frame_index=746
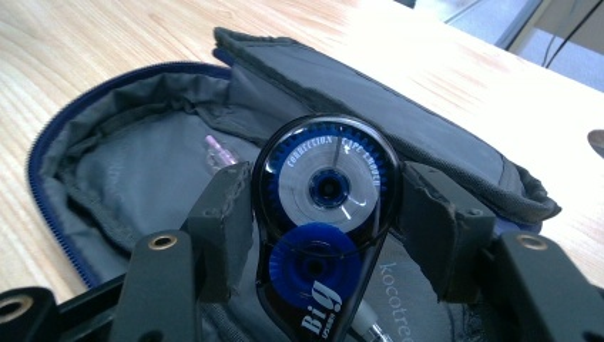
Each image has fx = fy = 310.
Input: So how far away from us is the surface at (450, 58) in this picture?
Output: 11.8 in
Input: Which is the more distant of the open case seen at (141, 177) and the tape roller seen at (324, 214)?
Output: The open case
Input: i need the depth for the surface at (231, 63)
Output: 7.6 in
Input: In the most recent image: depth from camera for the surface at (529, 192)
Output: 7.4 in
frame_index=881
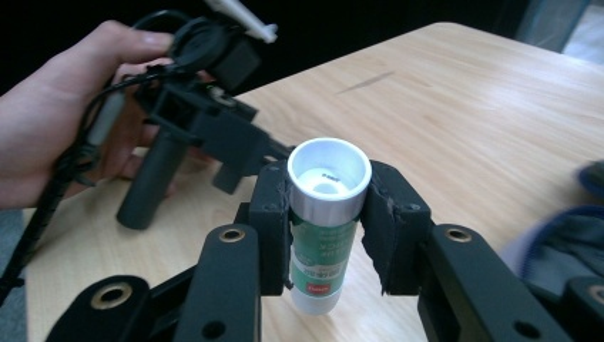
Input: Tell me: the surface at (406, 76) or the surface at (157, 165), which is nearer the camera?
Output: The surface at (157, 165)
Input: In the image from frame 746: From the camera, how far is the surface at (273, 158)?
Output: 3.6 in
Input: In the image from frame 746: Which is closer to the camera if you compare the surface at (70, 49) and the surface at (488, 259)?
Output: The surface at (488, 259)
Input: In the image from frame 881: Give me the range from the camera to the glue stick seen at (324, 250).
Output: 4.0 in
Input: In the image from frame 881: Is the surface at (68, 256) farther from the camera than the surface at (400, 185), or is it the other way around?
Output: The surface at (68, 256)
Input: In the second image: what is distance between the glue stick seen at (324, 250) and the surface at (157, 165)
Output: 6.1 in
